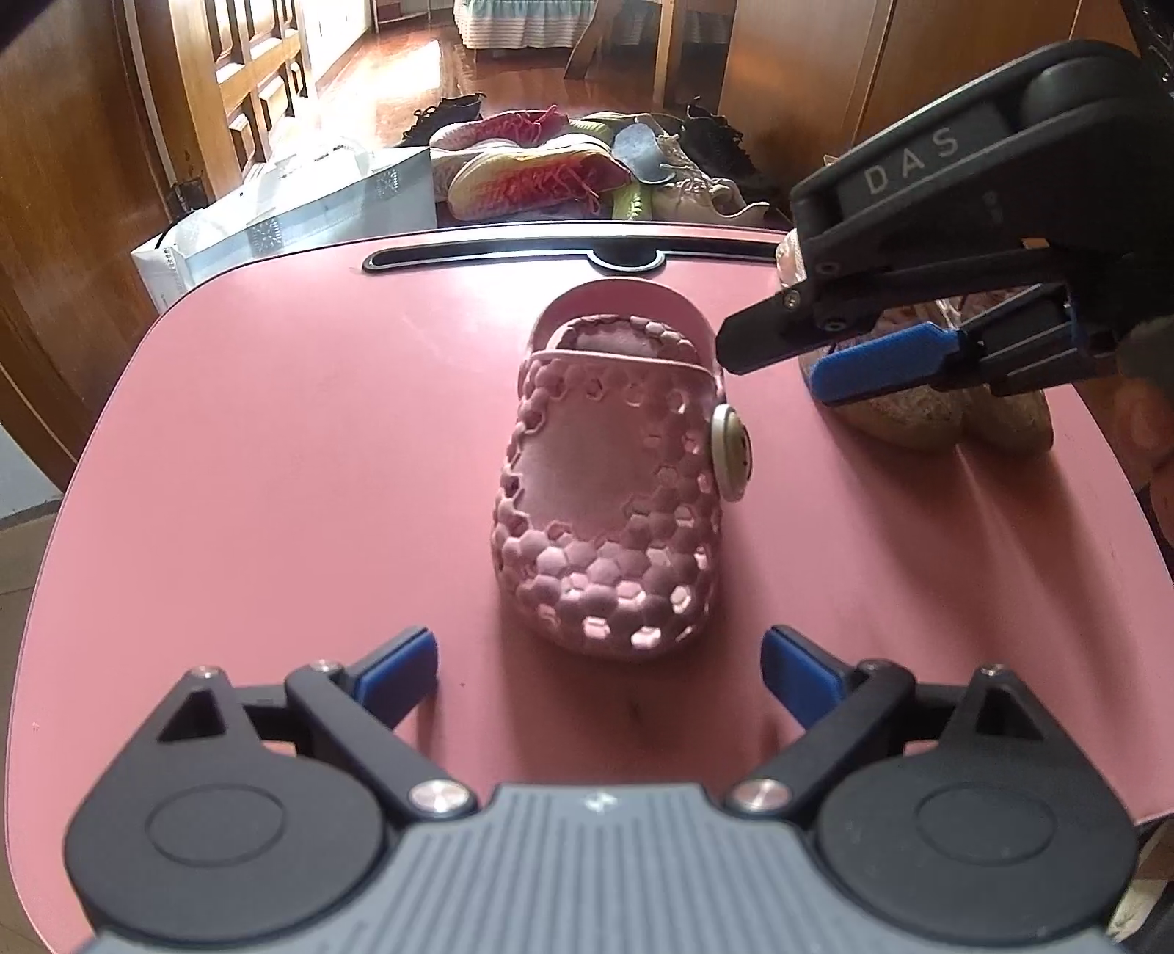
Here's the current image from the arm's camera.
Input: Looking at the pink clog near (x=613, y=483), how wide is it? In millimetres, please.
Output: The pink clog near (x=613, y=483): about 69 millimetres.
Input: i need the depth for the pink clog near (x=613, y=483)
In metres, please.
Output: Looks like 0.147 metres.
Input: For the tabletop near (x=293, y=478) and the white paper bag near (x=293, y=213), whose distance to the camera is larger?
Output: The white paper bag is more distant.
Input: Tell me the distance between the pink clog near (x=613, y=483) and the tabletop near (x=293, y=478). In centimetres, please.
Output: It's about 13.0 centimetres.
